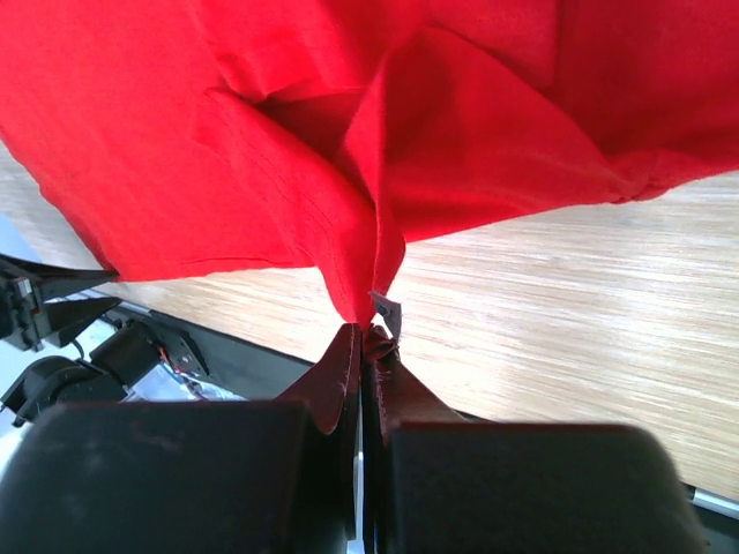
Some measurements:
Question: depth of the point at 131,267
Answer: About 46.2 cm.

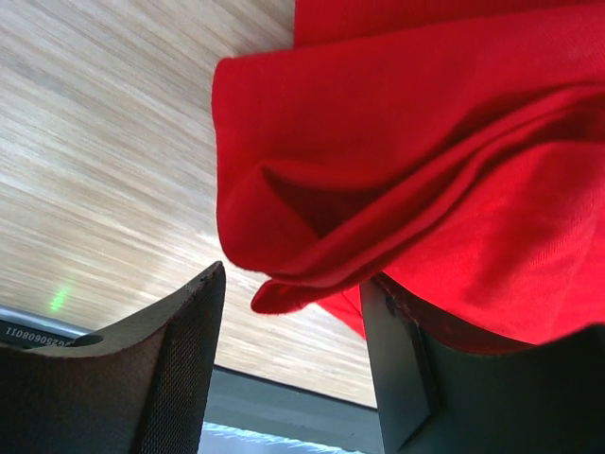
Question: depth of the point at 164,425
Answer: About 8.8 cm.

